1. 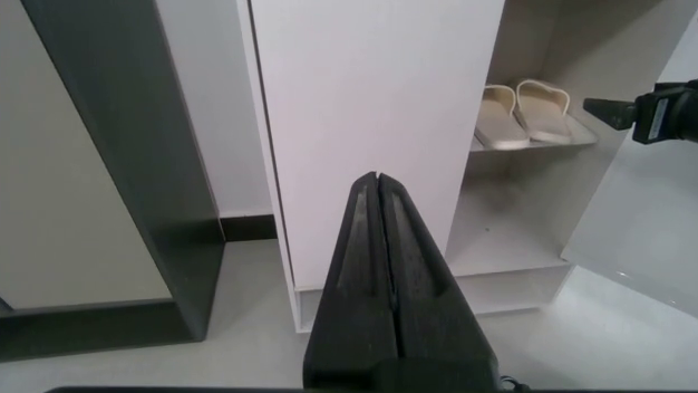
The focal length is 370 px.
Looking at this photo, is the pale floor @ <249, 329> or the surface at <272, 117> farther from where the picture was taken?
pale floor @ <249, 329>

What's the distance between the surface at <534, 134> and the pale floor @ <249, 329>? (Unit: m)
0.581

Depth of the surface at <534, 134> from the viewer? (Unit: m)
0.533

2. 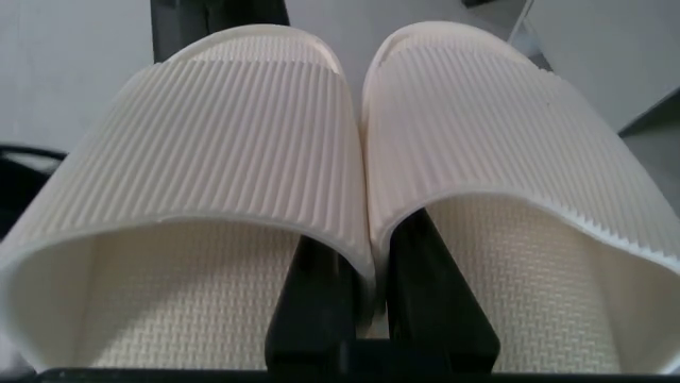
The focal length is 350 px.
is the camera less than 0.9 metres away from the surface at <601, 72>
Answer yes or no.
yes

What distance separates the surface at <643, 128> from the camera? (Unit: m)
0.533

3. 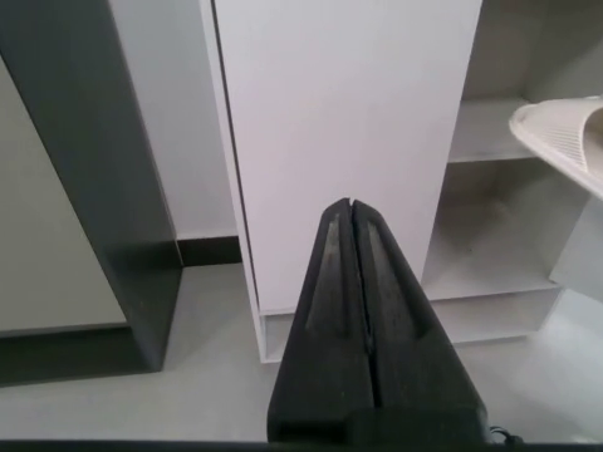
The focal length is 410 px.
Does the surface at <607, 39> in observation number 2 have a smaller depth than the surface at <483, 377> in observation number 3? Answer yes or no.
yes

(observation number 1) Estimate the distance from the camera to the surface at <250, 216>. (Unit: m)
0.809

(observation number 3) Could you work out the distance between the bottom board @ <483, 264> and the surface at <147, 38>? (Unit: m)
0.627

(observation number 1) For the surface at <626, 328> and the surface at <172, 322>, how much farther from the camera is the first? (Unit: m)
0.095

